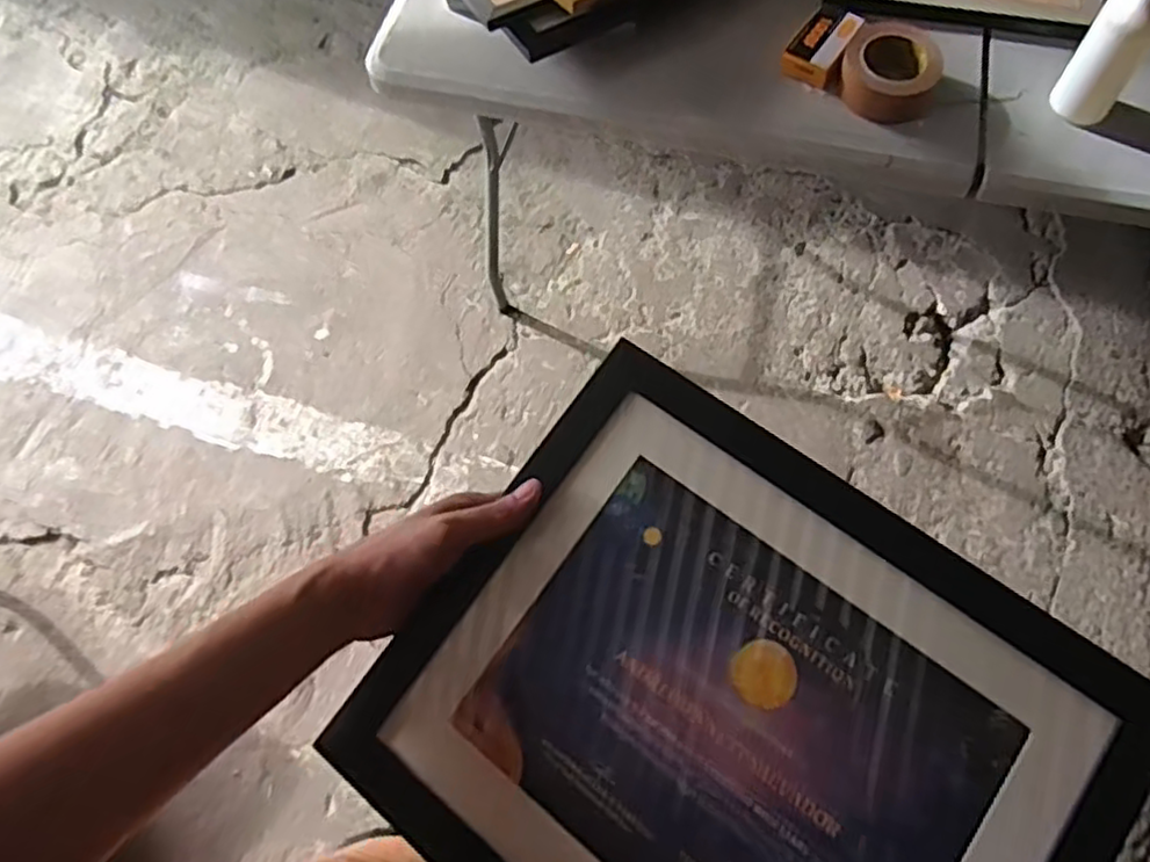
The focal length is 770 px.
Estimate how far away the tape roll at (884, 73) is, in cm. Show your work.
Edge pixels: (840, 73), (942, 73)
Real size ~ 12.5 cm
Size in pixels = 942 - 840 = 102 px
Distance from the camera = focal length * real size / size in pixels = 770 * 12.5 / 102 = 94.4 cm
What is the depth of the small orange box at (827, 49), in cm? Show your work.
Edge pixels: (851, 12), (811, 87)
Real size ~ 10.6 cm
Size in pixels = sqrt((851 - 811)**2 + (87 - 12)**2) = 85 px
Distance from the camera = focal length * real size / size in pixels = 770 * 10.6 / 85 = 96.0 cm
